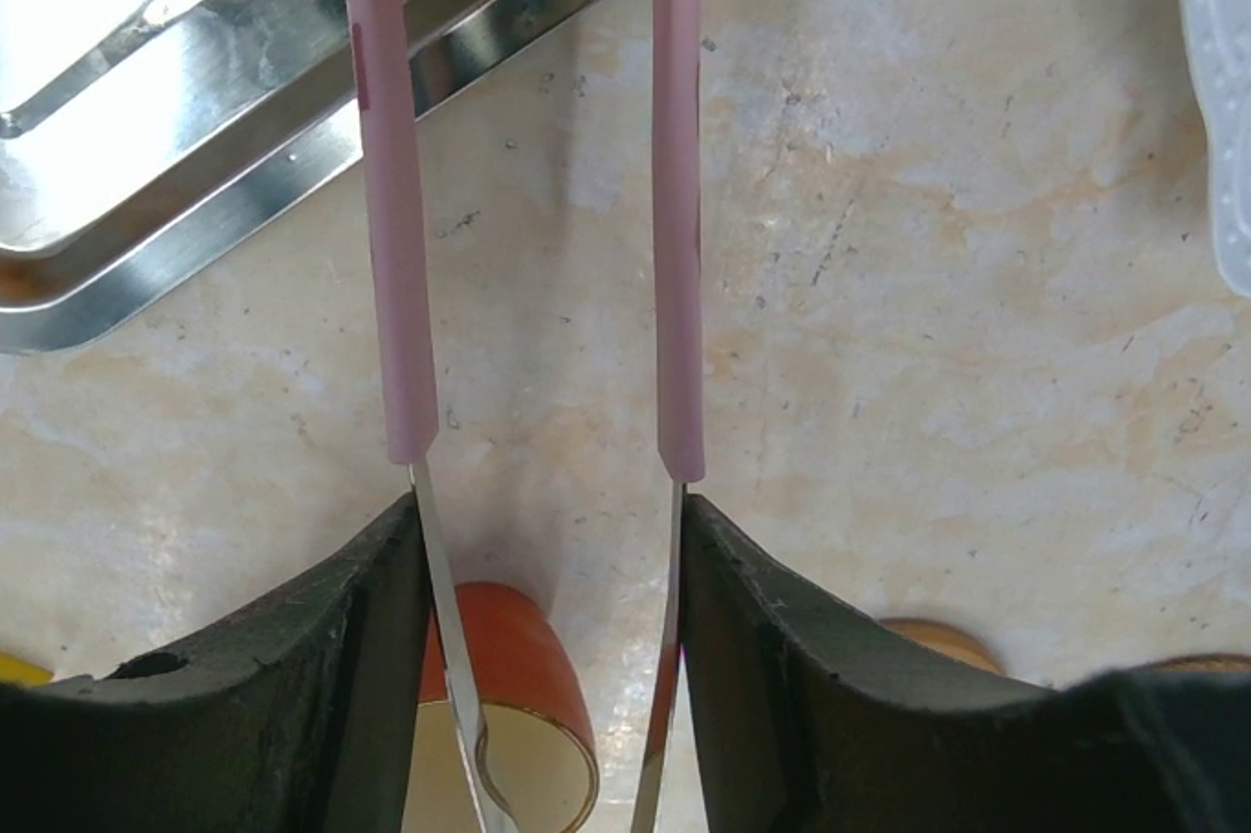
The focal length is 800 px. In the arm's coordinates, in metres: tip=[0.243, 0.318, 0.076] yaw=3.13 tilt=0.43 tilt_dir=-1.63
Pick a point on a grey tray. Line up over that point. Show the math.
Grey tray: pixel (110, 116)
Where the gripper would land: (556, 380)
Gap right in the image ≈ -0.095 m
Gap up in the image ≈ 0.064 m
Image right, in the arm's axes = (cos(yaw), sin(yaw)) = (cos(3.13), sin(3.13)) = (-1.000, 0.012)
Image up, in the arm's axes = (-sin(yaw), cos(yaw)) = (-0.012, -1.000)
Move = gap right × image right + gap up × image up = -0.095 × (-1.000, 0.012) + 0.064 × (-0.012, -1.000) = (0.094, -0.065) m
New position = tip + move = (0.243, 0.318) + (0.094, -0.065) = (0.337, 0.253) m
Length of the move = √(0.094² + (-0.065)²) = 0.114 m
Lined up already (within 0.02 m)? 0.114 ≥ 0.02, so no
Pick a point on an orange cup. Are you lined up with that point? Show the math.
Orange cup: pixel (536, 758)
Where the gripper would land: (556, 380)
Gap right in the image ≈ -0.006 m
Gap up in the image ≈ -0.077 m
Image right, in the arm's axes = (cos(yaw), sin(yaw)) = (cos(3.13), sin(3.13)) = (-1.000, 0.012)
Image up, in the arm's axes = (-sin(yaw), cos(yaw)) = (-0.012, -1.000)
Move = gap right × image right + gap up × image up = -0.006 × (-1.000, 0.012) + (-0.077) × (-0.012, -1.000) = (0.007, 0.077) m
New position = tip + move = (0.243, 0.318) + (0.007, 0.077) = (0.250, 0.395) m
Length of the move = √(0.007² + 0.077²) = 0.077 m
Lined up (within 0.02 m)? 0.077 ≥ 0.02, so no
